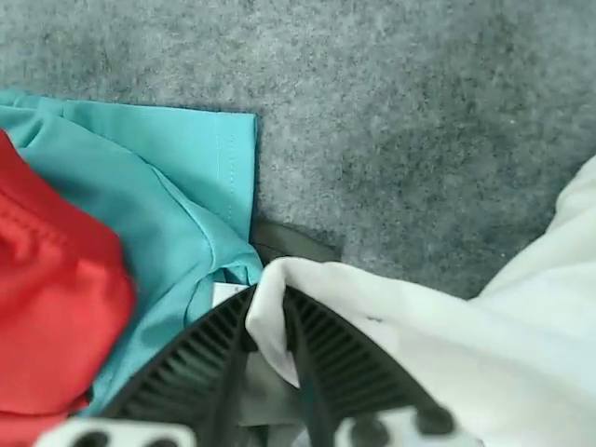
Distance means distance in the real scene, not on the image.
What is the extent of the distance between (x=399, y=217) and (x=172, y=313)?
0.098 m

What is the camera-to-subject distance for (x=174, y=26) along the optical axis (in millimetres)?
193

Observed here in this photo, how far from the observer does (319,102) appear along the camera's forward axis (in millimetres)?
182

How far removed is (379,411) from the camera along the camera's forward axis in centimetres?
8.0

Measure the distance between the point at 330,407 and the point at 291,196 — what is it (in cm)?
11.2

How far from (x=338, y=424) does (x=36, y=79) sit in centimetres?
21.5

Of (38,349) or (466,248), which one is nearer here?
(38,349)

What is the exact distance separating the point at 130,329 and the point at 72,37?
0.147 m

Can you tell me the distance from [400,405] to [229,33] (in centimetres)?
16.9

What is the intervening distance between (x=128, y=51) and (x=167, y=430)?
7.02 inches

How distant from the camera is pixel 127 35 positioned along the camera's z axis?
19.7cm

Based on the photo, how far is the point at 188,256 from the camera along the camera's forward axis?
0.159 m

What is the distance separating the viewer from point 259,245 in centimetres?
18.0

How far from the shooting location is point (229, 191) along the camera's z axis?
0.595 ft

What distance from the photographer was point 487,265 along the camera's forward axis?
0.558ft

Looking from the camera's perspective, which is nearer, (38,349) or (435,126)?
(38,349)

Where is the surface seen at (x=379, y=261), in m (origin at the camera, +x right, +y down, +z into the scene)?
(0.035, 0.016, 0.178)

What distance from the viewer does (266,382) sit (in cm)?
17.1

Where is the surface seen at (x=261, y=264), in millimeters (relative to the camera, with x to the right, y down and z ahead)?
(-14, 16, 172)

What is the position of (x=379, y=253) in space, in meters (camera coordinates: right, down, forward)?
(0.035, 0.012, 0.178)
